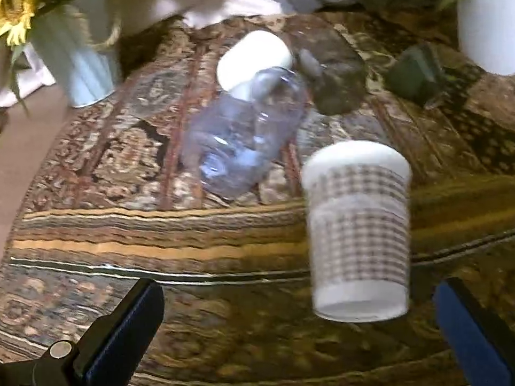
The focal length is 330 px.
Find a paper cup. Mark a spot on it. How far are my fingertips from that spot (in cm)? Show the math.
Where the fingertips would meet: at (298, 272), depth ≈ 13.1 cm
Paper cup: at (357, 229), depth ≈ 17.5 cm
Ahead = object depth − fingertip depth = 17.5 − 13.1 = 4.4 cm
Right of the fingertips ≈ 3.2 cm
Down from the fingertips ≈ -1.2 cm
Distance = √(ahead² + right² + down²) = √(4.4² + 3.2² + (-1.2)²) = 5.6 cm
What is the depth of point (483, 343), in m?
0.070
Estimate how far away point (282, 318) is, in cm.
19.6
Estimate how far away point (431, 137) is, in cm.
31.0
